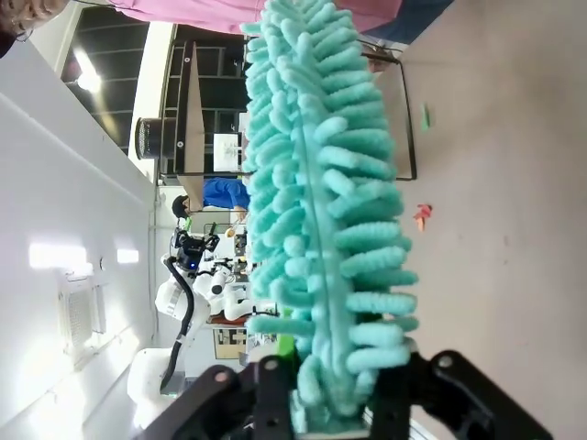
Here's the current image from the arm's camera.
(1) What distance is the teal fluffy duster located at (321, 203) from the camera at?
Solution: I'd estimate 10.7 centimeters.
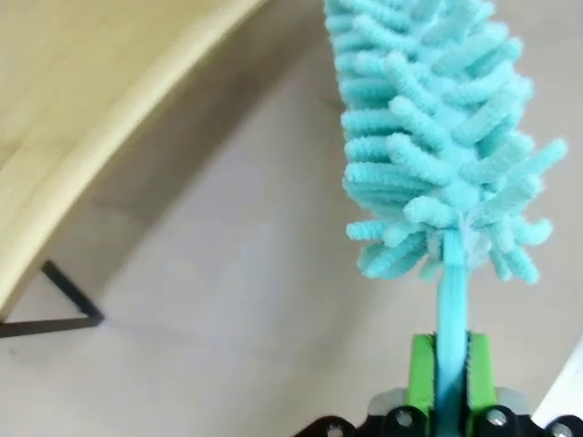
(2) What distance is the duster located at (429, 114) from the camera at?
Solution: I'd estimate 14.4 centimeters.
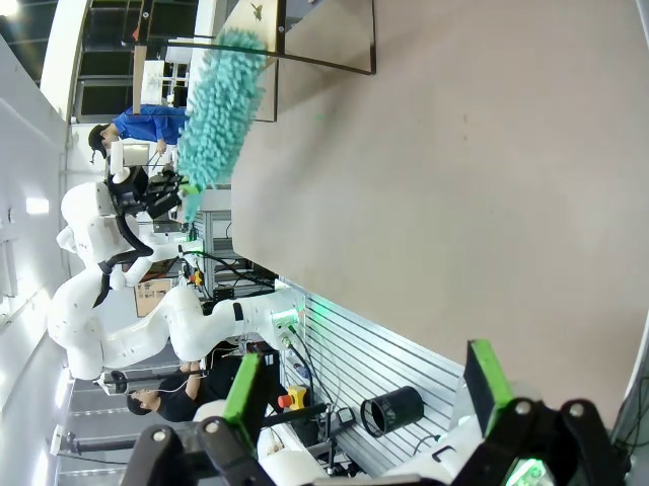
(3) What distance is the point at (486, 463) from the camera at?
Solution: I'd estimate 7.1 centimeters.
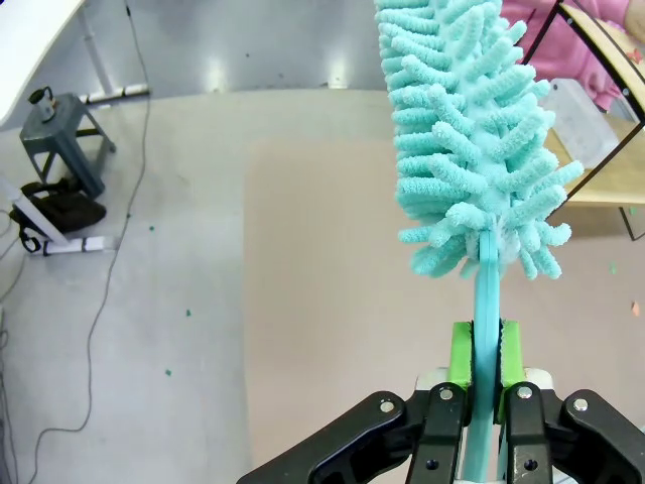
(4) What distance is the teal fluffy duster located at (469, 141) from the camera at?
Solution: I'd estimate 13.4 centimeters.
